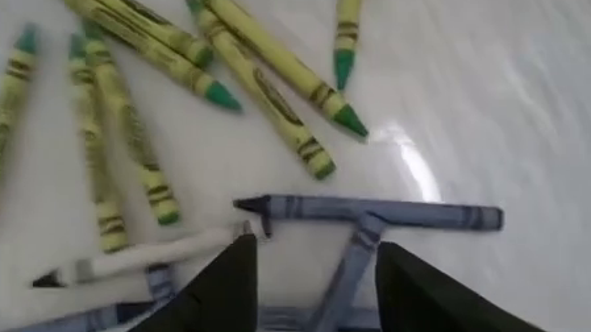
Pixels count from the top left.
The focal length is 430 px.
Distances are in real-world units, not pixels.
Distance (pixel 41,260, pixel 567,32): 21.7 cm
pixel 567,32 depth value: 16.3 cm
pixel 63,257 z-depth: 15.8 cm
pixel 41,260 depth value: 15.9 cm
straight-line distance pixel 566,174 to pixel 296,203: 9.5 cm
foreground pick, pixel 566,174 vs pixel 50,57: pixel 566,174
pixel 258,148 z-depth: 16.2 cm
